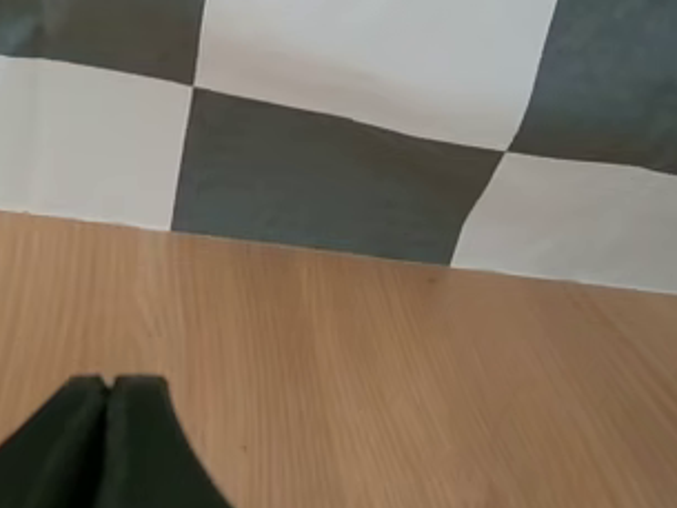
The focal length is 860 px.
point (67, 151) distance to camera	42.5 centimetres
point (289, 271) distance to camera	45.5 centimetres
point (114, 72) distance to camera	40.5 centimetres
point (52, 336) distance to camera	36.3 centimetres
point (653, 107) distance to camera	44.0 centimetres
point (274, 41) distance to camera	39.3 centimetres
